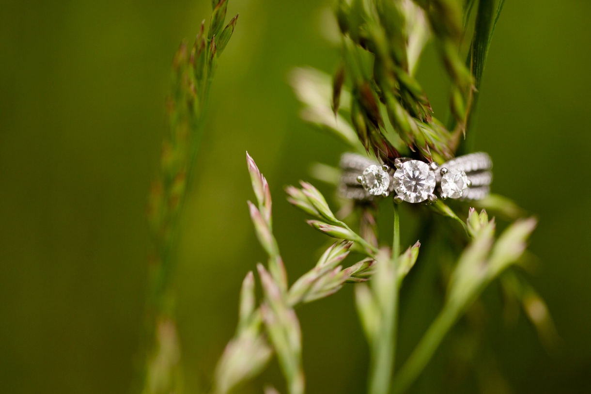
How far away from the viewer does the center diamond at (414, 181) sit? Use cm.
5.6
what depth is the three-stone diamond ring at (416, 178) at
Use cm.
5.6
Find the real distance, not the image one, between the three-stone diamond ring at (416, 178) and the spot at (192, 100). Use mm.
31
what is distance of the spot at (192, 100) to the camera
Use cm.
5.4
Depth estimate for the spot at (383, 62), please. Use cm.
4.5
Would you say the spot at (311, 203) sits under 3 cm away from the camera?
Nope
